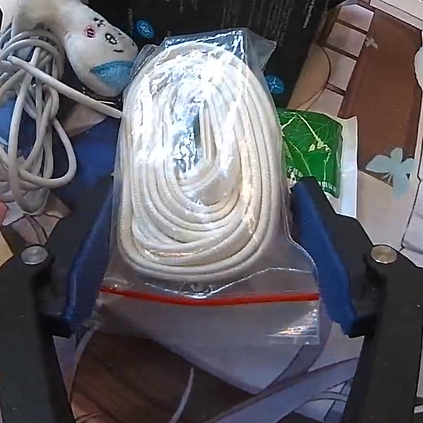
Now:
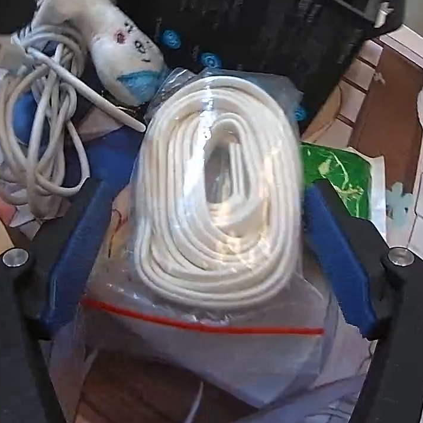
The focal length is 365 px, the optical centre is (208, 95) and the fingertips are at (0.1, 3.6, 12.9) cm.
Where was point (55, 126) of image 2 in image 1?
[40, 125]
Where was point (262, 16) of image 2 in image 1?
out of view
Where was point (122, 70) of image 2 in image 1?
[94, 63]
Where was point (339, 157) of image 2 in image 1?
[307, 118]
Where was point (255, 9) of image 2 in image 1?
out of view
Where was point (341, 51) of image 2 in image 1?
[306, 15]
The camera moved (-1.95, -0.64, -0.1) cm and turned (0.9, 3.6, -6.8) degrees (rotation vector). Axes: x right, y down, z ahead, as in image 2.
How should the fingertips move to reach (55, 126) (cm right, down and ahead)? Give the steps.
Match in image 1: (40, 125)
Lens distortion: too large to triangulate
Depth by eye ~ 11.9 cm
Right of the camera ~ -5.4 cm
Down from the camera ~ 1.1 cm
From the fingertips = (right, down, depth) - fingertips = (-5.4, 1.1, 11.9) - (0.1, 3.6, 12.9) = (-5.5, -2.5, -1.0) cm
Would the fingertips close on that exact spot? no
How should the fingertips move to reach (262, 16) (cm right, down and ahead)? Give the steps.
Match in image 1: out of view, so can't triangulate
Depth by eye ~ 13.5 cm
Right of the camera = (x - centre x) * depth / focal length = (262 - 208) * 13.5 / 365 = 2.0 cm
Down from the camera = (y - centre y) * depth / focal length = (16 - 95) * 13.5 / 365 = -2.9 cm
From the fingertips = (right, down, depth) - fingertips = (2.0, -2.9, 13.5) - (0.1, 3.6, 12.9) = (1.9, -6.5, 0.6) cm
Would the fingertips close on that exact spot? no
